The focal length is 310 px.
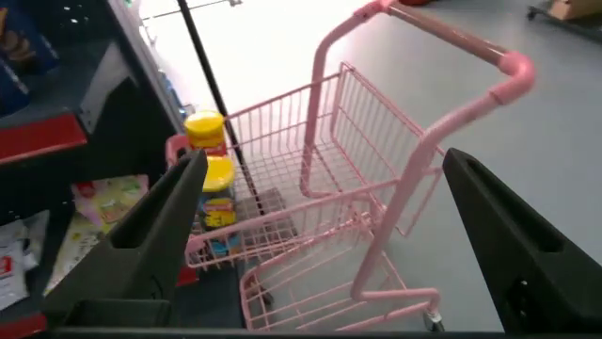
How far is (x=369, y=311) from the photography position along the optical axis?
1.074 m

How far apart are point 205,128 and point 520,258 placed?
0.532 m

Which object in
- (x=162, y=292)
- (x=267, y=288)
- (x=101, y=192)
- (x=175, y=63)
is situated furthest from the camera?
(x=175, y=63)

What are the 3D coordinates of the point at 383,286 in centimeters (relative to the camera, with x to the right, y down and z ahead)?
(31.7, 42.6, 115.0)

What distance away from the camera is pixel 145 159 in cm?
84.5

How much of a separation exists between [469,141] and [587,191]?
524 millimetres

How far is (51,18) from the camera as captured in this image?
0.582 m

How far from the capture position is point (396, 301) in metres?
1.088

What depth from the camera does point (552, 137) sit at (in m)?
1.606

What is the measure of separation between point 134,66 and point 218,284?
0.749 metres

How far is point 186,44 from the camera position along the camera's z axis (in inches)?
109.74

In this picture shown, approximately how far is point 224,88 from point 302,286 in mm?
1750

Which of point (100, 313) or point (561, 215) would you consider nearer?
point (100, 313)

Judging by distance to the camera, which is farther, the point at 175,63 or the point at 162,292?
the point at 175,63

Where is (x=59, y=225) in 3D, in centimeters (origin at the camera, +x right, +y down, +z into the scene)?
(-65.0, 14.5, 84.5)

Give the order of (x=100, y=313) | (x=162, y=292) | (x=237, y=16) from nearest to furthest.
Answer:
1. (x=100, y=313)
2. (x=162, y=292)
3. (x=237, y=16)

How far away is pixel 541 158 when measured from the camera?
152.4 centimetres

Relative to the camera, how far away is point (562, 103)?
5.820 ft

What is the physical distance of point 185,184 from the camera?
104mm

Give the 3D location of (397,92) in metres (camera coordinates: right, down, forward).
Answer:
(0.688, -0.549, 2.136)

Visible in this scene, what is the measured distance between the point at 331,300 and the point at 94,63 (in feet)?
3.253

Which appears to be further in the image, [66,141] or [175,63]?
[175,63]

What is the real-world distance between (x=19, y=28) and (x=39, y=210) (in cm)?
57.3
